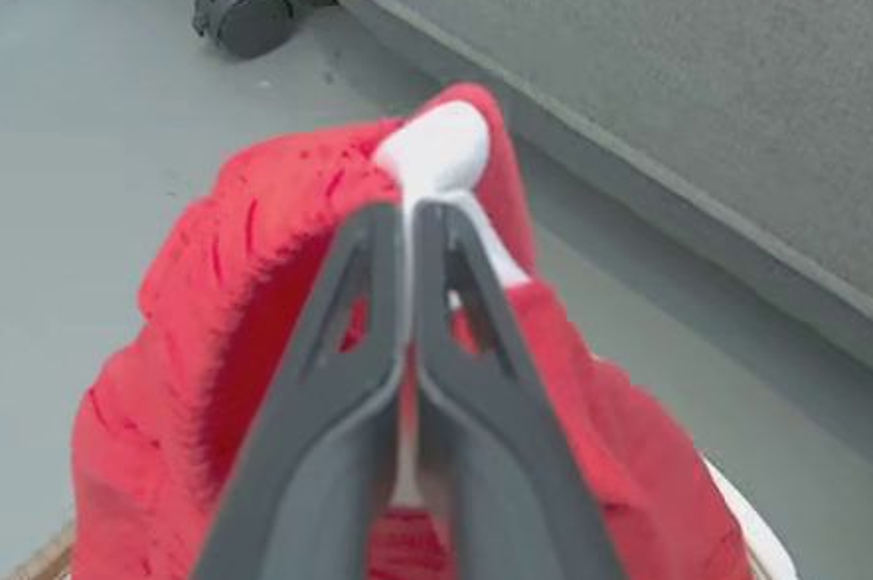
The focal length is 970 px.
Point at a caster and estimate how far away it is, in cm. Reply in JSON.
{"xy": [241, 10], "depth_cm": 61.4}
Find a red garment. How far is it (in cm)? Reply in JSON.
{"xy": [170, 405], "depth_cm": 12.2}
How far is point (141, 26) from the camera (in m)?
0.662
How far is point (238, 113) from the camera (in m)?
0.608
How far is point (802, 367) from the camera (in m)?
0.483
